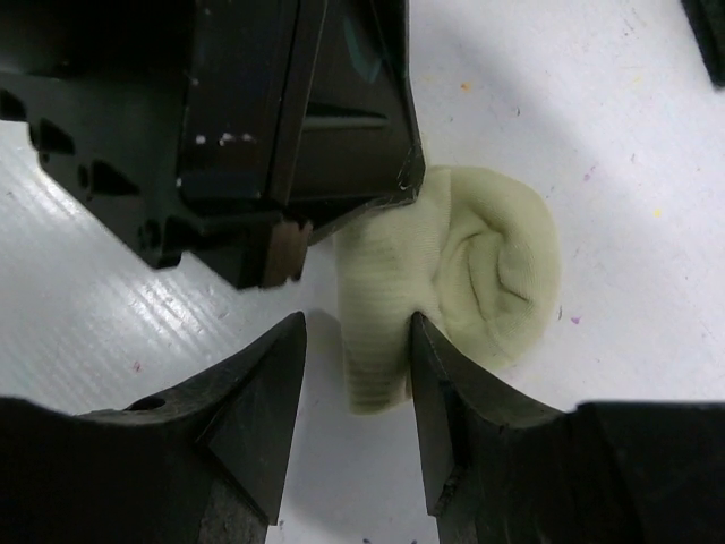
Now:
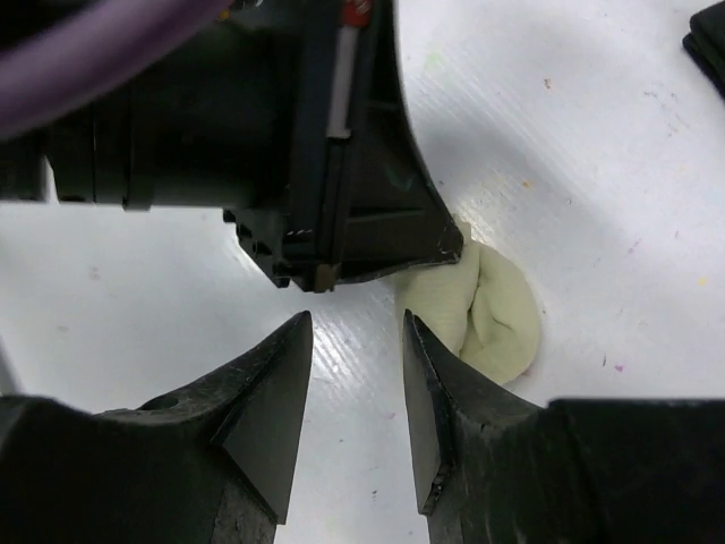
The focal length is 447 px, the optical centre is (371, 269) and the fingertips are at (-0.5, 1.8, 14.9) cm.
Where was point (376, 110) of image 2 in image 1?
out of view
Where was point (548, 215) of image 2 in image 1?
[493, 130]
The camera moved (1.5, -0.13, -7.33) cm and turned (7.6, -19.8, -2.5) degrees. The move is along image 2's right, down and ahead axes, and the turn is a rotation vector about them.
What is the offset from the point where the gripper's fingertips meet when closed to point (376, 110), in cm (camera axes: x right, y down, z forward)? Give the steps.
Match in image 1: out of view, so can't triangulate
Depth ≈ 14.8 cm
Right of the camera = (x - centre x) * depth / focal length = (376 - 371) * 14.8 / 447 = 0.2 cm
Down from the camera = (y - centre y) * depth / focal length = (110 - 269) * 14.8 / 447 = -5.3 cm
From the fingertips = (right, down, depth) - fingertips = (0.2, -5.3, 14.8) - (-0.5, 1.8, 14.9) = (0.7, -7.1, -0.1) cm
Between the fingers? no
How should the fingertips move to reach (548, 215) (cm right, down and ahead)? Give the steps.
Match in image 1: (493, 130)
Lens distortion: small
Without the rotation = (493, 130) rotated by (-7.6, 19.8, 2.5) degrees = (683, 185)
Parallax in x = 683 - 548 = 135 px
Pixels from centre = 683 - 371 = 312 px
Depth = (focal length * move right - pixels from centre * move ahead) / parallax = (447 * 1.5 - 312 * (-7.33)) / 135 = (670.5 - (-2286.96)) / 135 = 2957.46 / 135 = 21.9 cm
Right of the camera = (x - centre x) * depth / focal length = (548 - 371) * 21.9 / 447 = 8.7 cm
Down from the camera = (y - centre y) * depth / focal length = (215 - 269) * 21.9 / 447 = -2.6 cm
From the fingertips = (right, down, depth) - fingertips = (8.7, -2.6, 21.9) - (-0.5, 1.8, 14.9) = (9.2, -4.4, 7.0) cm
Between the fingers? no
